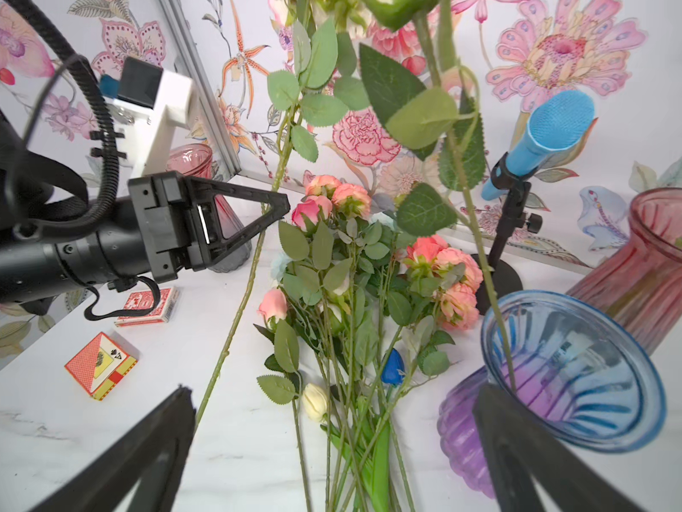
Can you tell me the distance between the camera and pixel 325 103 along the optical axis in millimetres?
242

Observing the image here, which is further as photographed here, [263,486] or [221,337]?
[221,337]

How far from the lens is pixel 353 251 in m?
0.48

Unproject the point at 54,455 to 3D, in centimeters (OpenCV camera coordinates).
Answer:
(-39.5, 25.7, 39.1)

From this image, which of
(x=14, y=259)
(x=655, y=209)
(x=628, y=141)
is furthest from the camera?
(x=628, y=141)

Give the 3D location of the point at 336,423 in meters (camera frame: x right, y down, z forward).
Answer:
(-0.006, 0.202, 0.378)

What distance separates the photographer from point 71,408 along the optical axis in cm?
43.0

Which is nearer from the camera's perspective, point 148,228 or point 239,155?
point 148,228

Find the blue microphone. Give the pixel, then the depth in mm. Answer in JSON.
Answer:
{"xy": [553, 128], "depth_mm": 271}

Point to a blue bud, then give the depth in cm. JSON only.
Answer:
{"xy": [392, 366], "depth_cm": 38.8}

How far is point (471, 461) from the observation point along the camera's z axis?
0.968ft

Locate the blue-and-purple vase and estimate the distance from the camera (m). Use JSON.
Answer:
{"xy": [454, 426], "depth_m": 0.314}

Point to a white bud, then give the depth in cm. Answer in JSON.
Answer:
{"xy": [313, 401], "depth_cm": 37.2}

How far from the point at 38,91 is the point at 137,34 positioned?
0.693ft

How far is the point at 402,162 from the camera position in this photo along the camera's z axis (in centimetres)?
56.2

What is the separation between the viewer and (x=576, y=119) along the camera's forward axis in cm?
26.1

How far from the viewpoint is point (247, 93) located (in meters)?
0.65

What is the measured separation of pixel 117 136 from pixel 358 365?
13.90 inches

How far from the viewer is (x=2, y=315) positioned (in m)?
0.52

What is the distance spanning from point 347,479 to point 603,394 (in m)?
0.27

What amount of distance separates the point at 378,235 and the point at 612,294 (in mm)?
297
